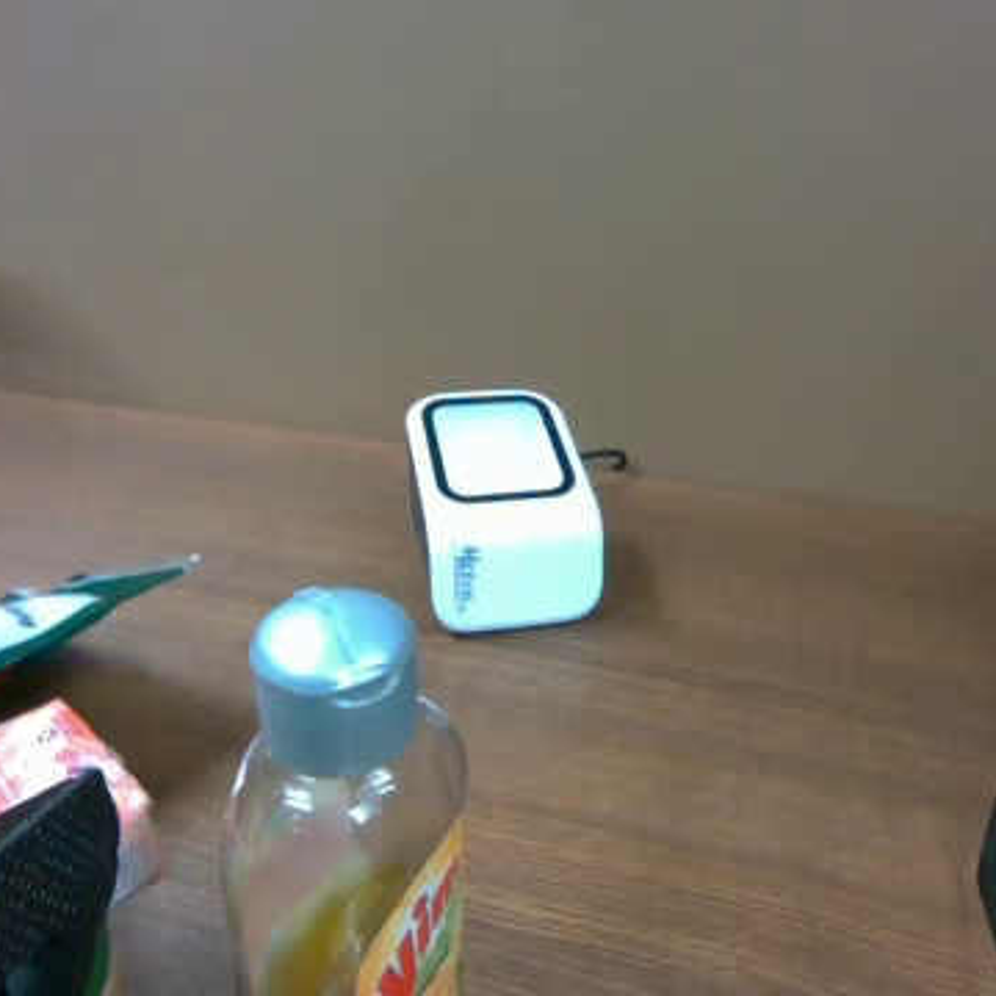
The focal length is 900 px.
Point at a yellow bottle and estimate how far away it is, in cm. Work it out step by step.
Pixel: (341, 834)
Edges: (232, 790), (462, 796)
Size in pixels = sqrt((462 - 232)^2 + (796 - 790)^2) = 230 px
Actual size: about 4.7 cm
Depth = focal length * actual size / size in pixels = 900 * 4.7 / 230 = 18.4 cm
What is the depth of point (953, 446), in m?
0.584
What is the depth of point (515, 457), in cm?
47.7
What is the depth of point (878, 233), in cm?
53.9
